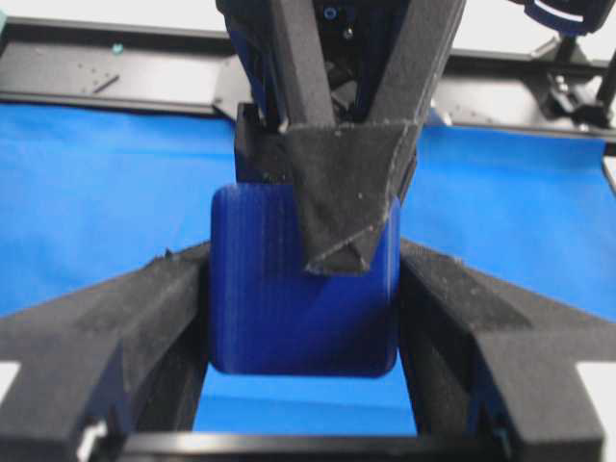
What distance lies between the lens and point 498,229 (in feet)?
1.771

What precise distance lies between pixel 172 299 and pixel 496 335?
63 millimetres

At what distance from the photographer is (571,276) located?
0.506 meters

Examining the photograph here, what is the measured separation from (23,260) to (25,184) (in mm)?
92

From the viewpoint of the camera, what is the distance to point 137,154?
0.581m

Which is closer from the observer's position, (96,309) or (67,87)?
(96,309)

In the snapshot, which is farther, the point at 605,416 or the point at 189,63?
the point at 189,63

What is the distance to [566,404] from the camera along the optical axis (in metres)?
0.084

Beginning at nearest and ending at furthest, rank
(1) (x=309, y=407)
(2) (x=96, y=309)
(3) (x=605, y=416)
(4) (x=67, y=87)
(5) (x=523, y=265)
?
1. (3) (x=605, y=416)
2. (2) (x=96, y=309)
3. (1) (x=309, y=407)
4. (5) (x=523, y=265)
5. (4) (x=67, y=87)

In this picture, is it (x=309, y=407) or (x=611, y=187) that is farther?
(x=611, y=187)

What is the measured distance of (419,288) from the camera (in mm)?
128

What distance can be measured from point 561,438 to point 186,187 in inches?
19.62

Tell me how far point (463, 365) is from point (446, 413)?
25mm

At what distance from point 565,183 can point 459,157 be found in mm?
104

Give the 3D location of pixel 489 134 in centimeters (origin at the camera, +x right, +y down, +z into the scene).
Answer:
(18.7, -9.1, 59.6)

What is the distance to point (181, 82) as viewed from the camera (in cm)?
68.0

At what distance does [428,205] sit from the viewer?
556 millimetres

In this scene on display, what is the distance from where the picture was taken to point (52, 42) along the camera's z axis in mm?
728

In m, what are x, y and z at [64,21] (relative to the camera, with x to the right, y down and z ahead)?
(-0.280, -0.247, 0.733)

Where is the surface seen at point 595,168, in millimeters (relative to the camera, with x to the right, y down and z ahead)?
(295, -58, 605)

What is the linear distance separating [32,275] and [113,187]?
0.112 meters

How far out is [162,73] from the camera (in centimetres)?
69.1

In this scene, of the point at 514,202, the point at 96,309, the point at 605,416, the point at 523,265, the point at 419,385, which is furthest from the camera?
the point at 514,202
